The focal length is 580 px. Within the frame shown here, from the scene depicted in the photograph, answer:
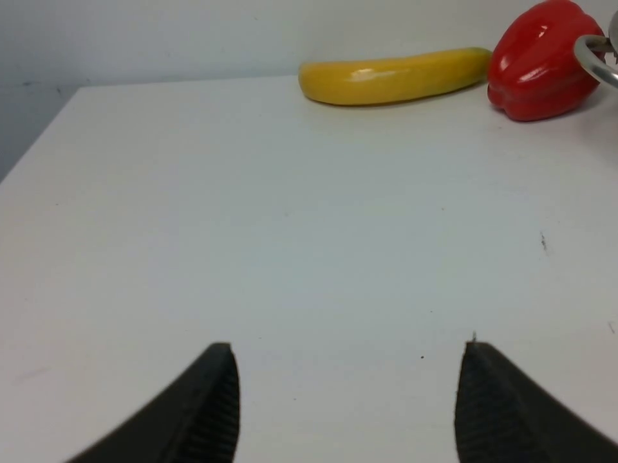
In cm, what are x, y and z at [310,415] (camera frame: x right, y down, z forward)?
(0.1, 8.3, 26.2)

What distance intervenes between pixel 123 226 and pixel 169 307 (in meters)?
0.09

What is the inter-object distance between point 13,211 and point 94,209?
0.06 meters

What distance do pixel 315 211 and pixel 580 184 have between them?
17.5 cm

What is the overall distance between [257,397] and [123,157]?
255 millimetres

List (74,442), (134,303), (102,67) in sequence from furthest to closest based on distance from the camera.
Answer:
(102,67) > (134,303) > (74,442)

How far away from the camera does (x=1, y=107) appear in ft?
1.88

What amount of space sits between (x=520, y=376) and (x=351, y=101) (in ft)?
1.31

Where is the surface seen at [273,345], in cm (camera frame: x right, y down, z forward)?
(-1.8, 5.8, 29.6)

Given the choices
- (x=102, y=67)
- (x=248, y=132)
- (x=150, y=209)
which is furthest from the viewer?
(x=102, y=67)

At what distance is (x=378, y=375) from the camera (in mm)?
275

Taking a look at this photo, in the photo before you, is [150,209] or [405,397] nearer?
[405,397]

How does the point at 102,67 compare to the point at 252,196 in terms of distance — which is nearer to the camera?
the point at 252,196

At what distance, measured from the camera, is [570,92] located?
1.389 feet

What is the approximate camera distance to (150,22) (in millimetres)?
515

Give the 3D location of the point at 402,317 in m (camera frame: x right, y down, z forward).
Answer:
(0.049, 0.045, 0.302)

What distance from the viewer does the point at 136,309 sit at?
32.5 cm

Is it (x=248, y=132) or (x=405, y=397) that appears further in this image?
(x=248, y=132)

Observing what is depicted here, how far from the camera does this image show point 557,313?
29.4 centimetres

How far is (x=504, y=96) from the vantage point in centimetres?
42.8

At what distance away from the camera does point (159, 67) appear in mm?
543

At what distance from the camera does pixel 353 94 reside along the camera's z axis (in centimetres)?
46.6

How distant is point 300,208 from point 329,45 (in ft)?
0.68
